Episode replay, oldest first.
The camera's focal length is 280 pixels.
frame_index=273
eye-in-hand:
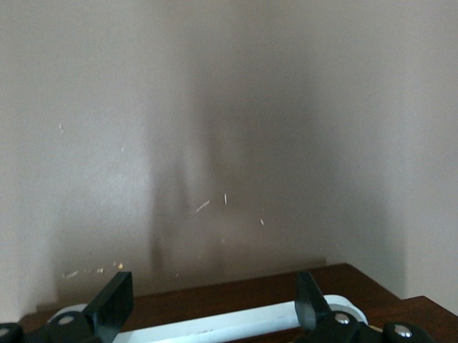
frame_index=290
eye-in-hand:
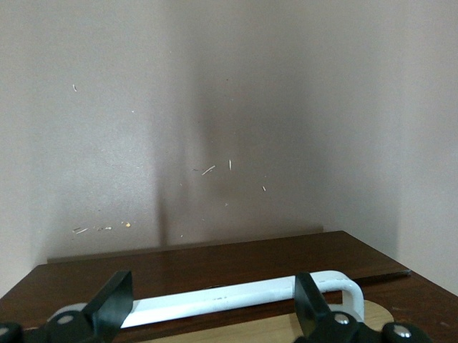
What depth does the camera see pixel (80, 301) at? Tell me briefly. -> Pixel (80, 301) sits about 0.202 meters away.
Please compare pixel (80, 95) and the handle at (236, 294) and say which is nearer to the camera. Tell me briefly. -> The handle at (236, 294) is nearer the lens.
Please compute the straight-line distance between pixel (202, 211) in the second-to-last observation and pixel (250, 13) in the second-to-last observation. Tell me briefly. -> About 0.203 meters, straight-line.
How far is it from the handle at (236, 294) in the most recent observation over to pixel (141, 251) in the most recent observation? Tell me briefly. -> The distance is about 0.167 meters.
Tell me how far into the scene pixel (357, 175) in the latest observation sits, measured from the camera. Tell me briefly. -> About 0.333 meters from the camera.
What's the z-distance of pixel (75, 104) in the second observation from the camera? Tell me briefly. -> I'd estimate 0.261 meters.
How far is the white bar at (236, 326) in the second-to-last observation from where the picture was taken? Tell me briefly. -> Roughly 0.167 meters from the viewpoint.
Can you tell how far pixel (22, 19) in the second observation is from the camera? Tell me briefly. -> Depth: 0.244 meters.
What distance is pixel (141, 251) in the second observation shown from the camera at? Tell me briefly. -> Roughly 0.291 meters from the viewpoint.
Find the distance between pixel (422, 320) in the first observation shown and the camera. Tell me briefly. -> 0.210 meters from the camera.
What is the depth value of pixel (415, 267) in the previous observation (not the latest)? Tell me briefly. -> The camera is 0.340 meters from pixel (415, 267) in the previous observation (not the latest).
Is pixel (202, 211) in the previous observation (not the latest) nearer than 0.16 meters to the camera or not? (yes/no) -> No.
